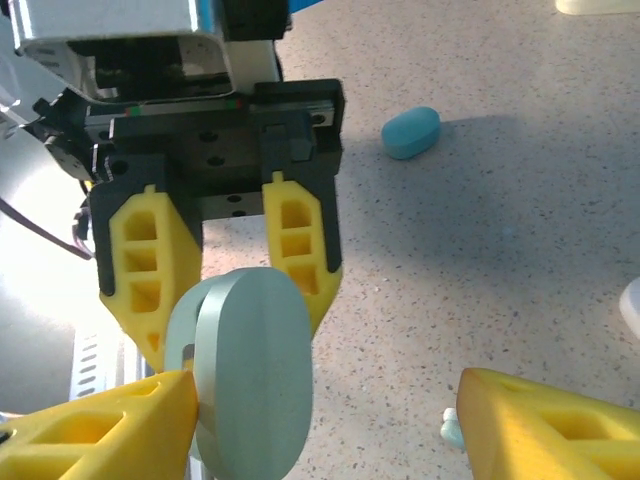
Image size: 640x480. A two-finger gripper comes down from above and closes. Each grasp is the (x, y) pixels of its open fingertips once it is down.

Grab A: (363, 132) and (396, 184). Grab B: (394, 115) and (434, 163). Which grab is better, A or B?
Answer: B

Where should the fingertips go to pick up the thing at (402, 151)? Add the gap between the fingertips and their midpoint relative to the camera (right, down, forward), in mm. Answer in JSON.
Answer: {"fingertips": [[370, 148], [449, 122]], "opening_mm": 83, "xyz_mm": [89, -110, 397]}

